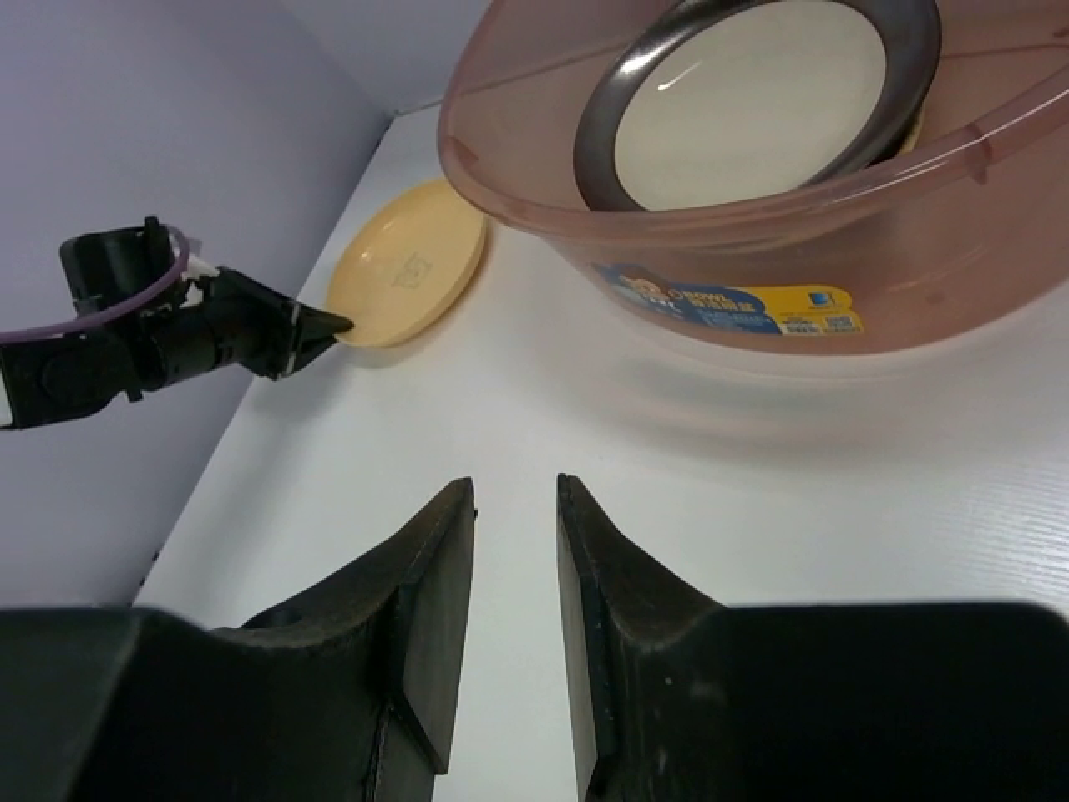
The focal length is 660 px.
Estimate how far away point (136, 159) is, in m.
0.717
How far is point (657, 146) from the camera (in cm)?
43.6
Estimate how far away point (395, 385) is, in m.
0.596
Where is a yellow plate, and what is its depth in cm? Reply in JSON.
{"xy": [406, 268], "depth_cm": 67.2}
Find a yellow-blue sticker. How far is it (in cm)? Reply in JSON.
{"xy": [814, 309], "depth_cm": 31.1}
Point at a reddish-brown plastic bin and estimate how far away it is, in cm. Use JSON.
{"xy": [937, 241], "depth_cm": 25.8}
